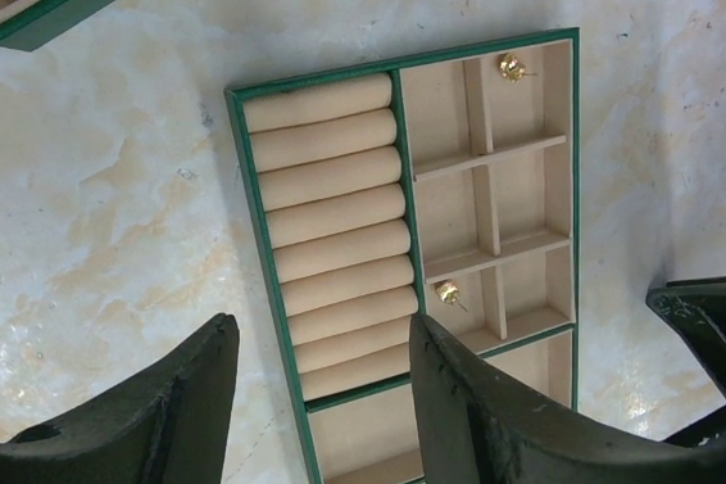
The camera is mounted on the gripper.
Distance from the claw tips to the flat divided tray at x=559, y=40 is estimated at 7.1 in.
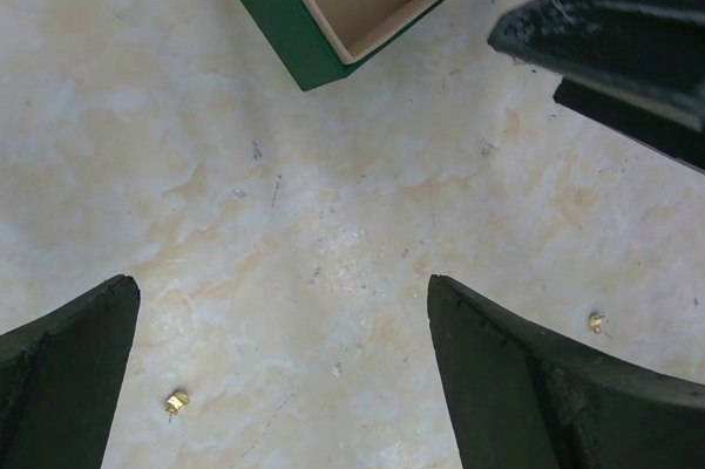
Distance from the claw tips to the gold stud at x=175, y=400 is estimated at 6.8 in.
